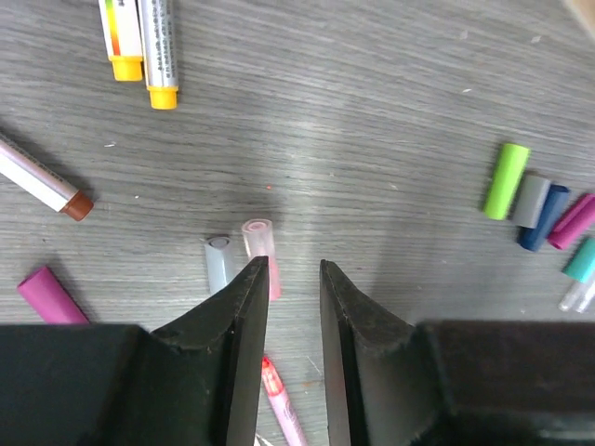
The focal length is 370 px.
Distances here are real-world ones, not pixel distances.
Straight-line distance, the spot at pixel x=319, y=106 to the spot at pixel x=510, y=379: 0.138 m.
Straight-line distance, the spot at pixel x=193, y=220 to the spot at pixel x=309, y=111: 0.068 m.
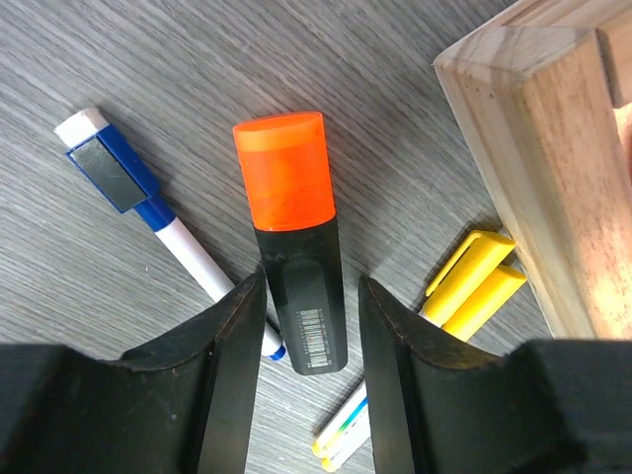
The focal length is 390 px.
Straight-line distance, the spot at pixel x=247, y=150 to the spot at pixel x=168, y=246: 0.049 m.
Straight-line distance, the spot at pixel x=19, y=326 to the spot at pixel x=314, y=249: 0.129 m.
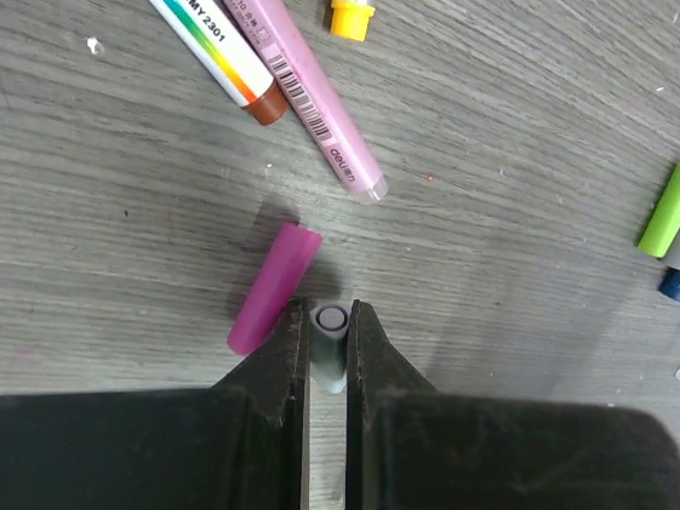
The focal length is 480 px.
Straight-line distance, the spot at pixel x=601, y=17 to the spot at pixel x=227, y=0: 0.126 m.
Straight-line distance, the spot at pixel x=612, y=268 to the spot at pixel x=241, y=89: 0.191 m.
